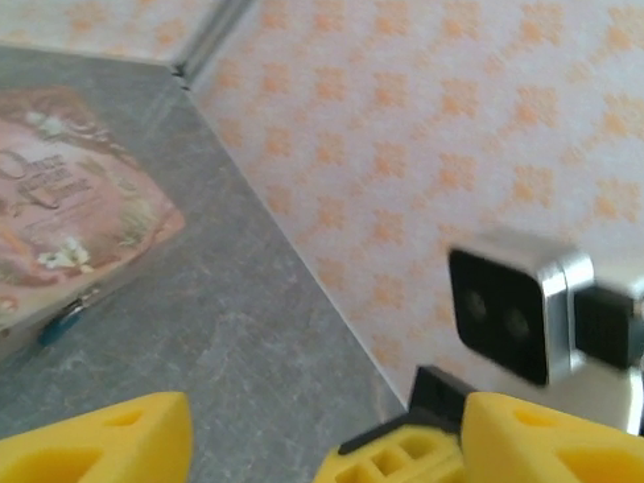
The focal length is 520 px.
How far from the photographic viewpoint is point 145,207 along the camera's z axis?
0.452 metres

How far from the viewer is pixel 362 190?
745 mm

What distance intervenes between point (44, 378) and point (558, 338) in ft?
1.250

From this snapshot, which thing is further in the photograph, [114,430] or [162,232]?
[162,232]

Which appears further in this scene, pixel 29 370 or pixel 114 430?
pixel 29 370

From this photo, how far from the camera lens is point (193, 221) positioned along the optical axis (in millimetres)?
617

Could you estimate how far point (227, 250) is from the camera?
627 mm

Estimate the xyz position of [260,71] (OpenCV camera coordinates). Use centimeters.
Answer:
(-9.5, -26.3, 79.5)

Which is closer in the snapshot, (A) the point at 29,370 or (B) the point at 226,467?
(A) the point at 29,370

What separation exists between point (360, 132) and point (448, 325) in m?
0.294

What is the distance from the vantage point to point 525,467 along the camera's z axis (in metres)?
0.068

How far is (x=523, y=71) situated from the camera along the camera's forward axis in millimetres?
609

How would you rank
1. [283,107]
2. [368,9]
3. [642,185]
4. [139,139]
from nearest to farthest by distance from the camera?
1. [642,185]
2. [139,139]
3. [368,9]
4. [283,107]

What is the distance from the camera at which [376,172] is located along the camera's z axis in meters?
0.729

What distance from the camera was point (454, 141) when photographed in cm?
66.6

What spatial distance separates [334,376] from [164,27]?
0.555m

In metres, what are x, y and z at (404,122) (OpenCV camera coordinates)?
(0.111, -0.161, 0.695)

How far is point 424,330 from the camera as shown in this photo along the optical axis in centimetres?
73.6

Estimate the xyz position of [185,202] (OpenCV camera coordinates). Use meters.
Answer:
(-0.165, -0.047, 0.627)

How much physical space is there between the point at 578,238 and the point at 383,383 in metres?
0.300

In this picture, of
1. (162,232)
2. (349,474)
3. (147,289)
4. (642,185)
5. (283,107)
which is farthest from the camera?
(283,107)

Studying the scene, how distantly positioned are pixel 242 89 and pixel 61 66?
27.9cm

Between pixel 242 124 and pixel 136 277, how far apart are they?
1.294 feet
